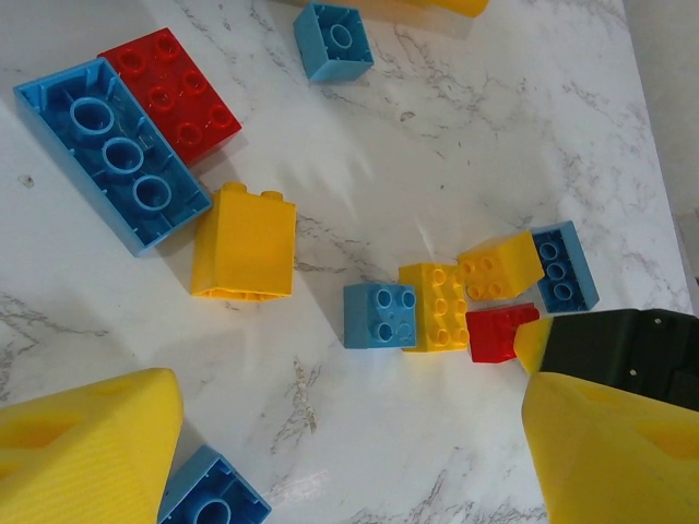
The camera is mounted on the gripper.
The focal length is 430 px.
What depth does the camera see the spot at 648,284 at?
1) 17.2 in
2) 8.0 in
1) 17.2 in
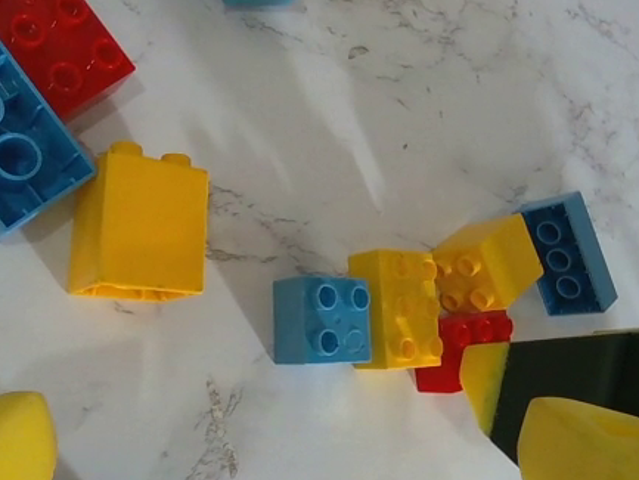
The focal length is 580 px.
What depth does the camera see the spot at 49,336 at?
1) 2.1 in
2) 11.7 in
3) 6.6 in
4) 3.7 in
3) 6.6 in
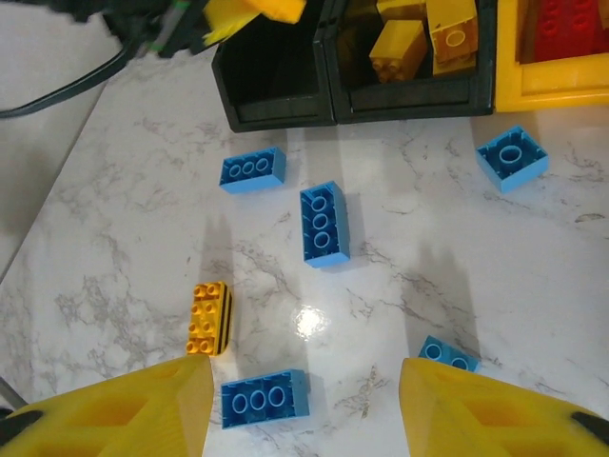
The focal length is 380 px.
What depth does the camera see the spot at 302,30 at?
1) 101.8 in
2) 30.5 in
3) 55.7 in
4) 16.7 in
4) 16.7 in
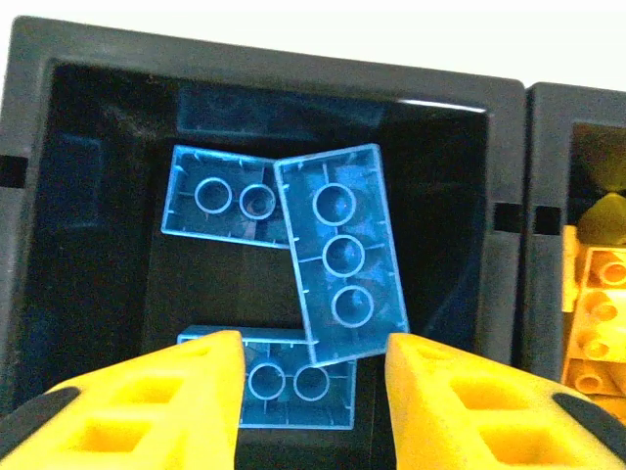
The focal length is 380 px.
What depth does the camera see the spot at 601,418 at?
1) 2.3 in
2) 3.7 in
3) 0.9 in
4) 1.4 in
1) 2.3 in
